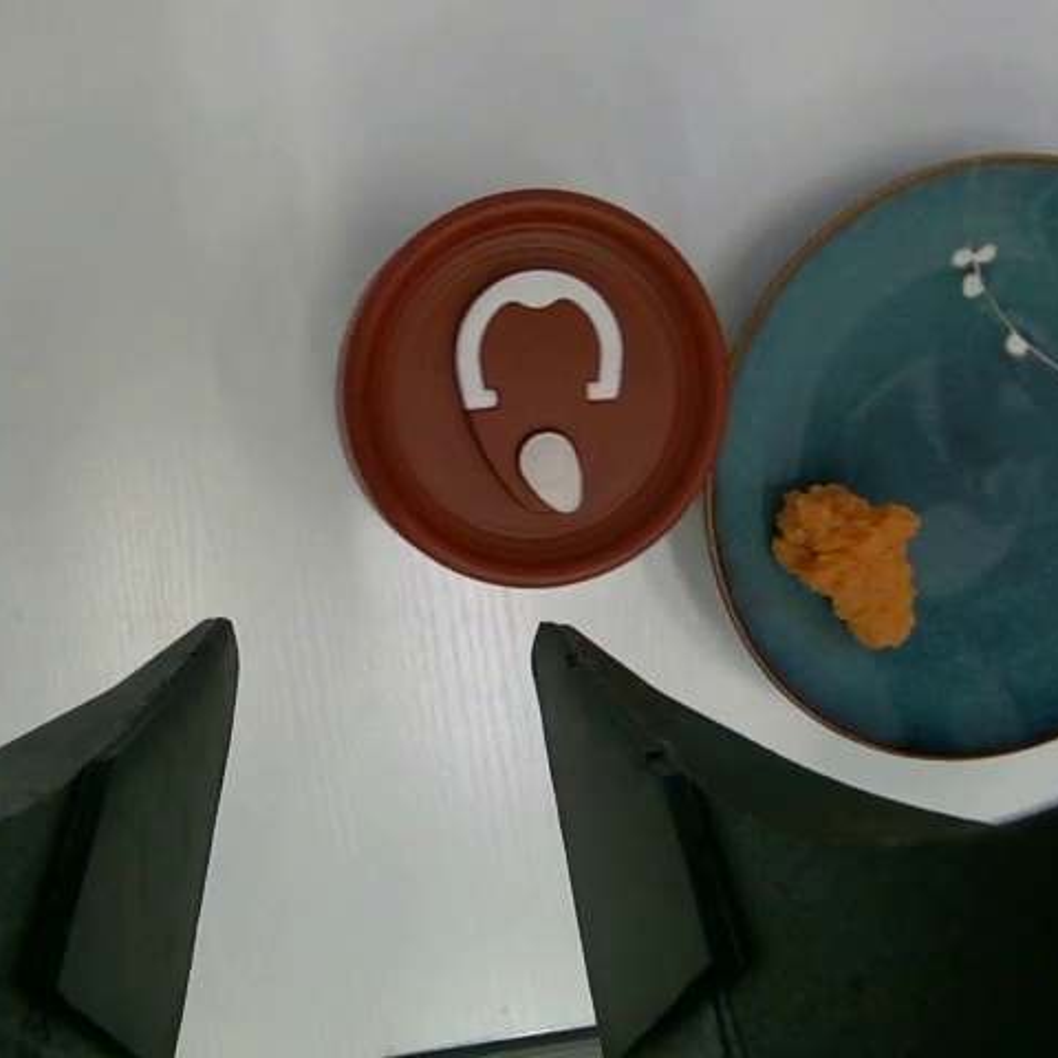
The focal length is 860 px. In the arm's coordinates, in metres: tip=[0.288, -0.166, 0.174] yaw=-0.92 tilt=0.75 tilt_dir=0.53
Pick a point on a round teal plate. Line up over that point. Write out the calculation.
Round teal plate: pixel (915, 358)
Spot straight below the gripper: (345, 537)
Gap right in the image ~ 0.207 m
Gap up in the image ~ 0.067 m
Image right, in the arm's axes = (cos(yaw), sin(yaw)) = (cos(-0.92), sin(-0.92)) = (0.606, -0.796)
Image up, in the arm's axes = (-sin(yaw), cos(yaw)) = (0.796, 0.606)
Move = gap right * image right + gap up * image up = 0.207 * (0.606, -0.796) + 0.067 * (0.796, 0.606) = (0.179, -0.124) m
Goal = tip + move = (0.288, -0.166) + (0.179, -0.124) = (0.467, -0.290) m
Length of the move = sqrt(0.179**2 + (-0.124)**2) = 0.218 m
Already lined up (within 0.02 m)? 0.218 >= 0.02, so no
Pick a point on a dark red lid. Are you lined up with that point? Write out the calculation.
Dark red lid: pixel (534, 364)
Spot straight below the gripper: (345, 537)
Gap right in the image ~ 0.049 m
Gap up in the image ~ 0.056 m
Image right, in the arm's axes = (cos(yaw), sin(yaw)) = (cos(-0.92), sin(-0.92)) = (0.606, -0.796)
Image up, in the arm's axes = (-sin(yaw), cos(yaw)) = (0.796, 0.606)
Move = gap right * image right + gap up * image up = 0.049 * (0.606, -0.796) + 0.056 * (0.796, 0.606) = (0.074, -0.005) m
Goal = tip + move = (0.288, -0.166) + (0.074, -0.005) = (0.362, -0.171) m
Length of the move = sqrt(0.074**2 + (-0.005)**2) = 0.074 m
Lined up (within 0.02 m)? 0.074 >= 0.02, so no
